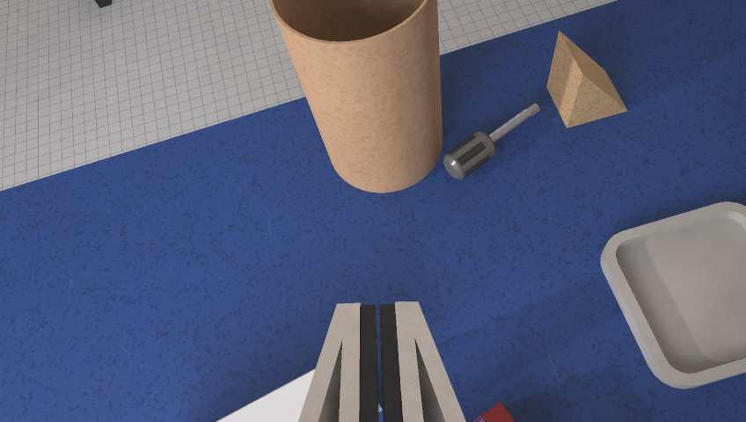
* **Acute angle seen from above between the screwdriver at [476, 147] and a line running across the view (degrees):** 36
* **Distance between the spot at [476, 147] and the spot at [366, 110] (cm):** 12
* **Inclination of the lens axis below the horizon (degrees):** 63
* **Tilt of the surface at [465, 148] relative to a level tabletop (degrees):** 8
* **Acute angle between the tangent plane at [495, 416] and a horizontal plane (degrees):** 0
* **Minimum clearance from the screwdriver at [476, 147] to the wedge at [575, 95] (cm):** 2
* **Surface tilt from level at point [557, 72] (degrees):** 90
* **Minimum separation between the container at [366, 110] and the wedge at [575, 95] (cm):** 10
